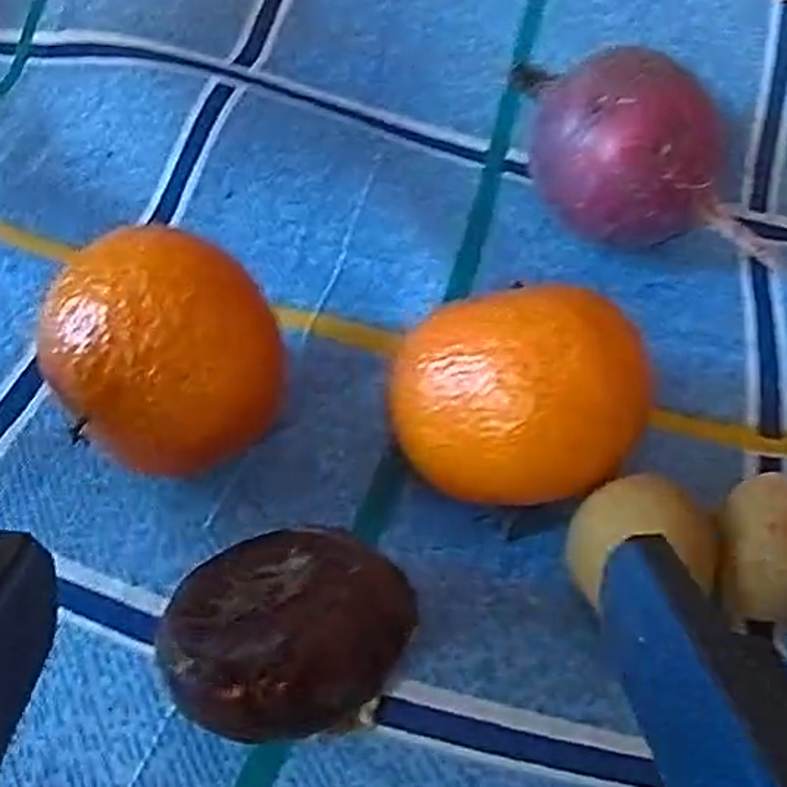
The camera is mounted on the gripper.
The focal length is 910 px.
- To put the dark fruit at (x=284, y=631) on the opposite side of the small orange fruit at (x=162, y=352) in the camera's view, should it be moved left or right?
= left
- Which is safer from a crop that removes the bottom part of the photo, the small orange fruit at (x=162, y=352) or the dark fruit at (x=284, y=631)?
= the small orange fruit
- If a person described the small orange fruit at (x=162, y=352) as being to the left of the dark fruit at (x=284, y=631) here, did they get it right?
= yes
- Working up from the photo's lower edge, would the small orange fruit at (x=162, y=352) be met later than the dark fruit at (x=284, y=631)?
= yes
